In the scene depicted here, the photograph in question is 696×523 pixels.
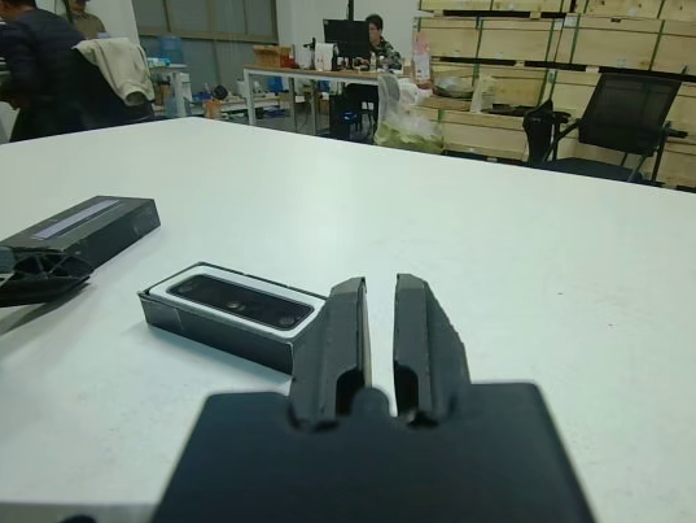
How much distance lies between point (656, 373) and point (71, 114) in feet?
7.430

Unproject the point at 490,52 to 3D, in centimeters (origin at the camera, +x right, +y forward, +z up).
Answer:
(92.9, 257.1, 134.9)

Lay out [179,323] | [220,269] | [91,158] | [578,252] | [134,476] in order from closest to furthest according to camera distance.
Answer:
1. [134,476]
2. [179,323]
3. [220,269]
4. [578,252]
5. [91,158]

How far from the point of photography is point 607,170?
6.267 feet

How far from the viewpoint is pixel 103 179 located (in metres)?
0.511

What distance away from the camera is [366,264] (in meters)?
0.316

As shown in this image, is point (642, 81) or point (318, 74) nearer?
point (642, 81)

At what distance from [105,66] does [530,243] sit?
6.909ft

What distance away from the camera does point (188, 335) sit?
0.738 feet

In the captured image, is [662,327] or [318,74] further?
[318,74]

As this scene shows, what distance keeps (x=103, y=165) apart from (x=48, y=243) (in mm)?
336

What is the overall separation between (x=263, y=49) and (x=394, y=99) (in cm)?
174.7

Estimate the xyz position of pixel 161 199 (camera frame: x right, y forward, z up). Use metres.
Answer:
(-0.203, 0.450, 0.066)

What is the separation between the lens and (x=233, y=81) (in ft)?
15.021

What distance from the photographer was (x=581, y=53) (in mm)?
2233

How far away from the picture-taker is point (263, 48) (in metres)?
3.687

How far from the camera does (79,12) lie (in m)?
3.185

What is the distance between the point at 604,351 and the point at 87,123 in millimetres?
2237

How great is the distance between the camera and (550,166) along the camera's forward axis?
2021 millimetres

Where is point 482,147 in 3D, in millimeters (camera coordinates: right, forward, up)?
(882, 2535, 743)

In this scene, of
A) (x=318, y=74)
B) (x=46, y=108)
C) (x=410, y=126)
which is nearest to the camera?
(x=46, y=108)

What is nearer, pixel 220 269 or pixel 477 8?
pixel 220 269

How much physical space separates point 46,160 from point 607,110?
240.8 cm
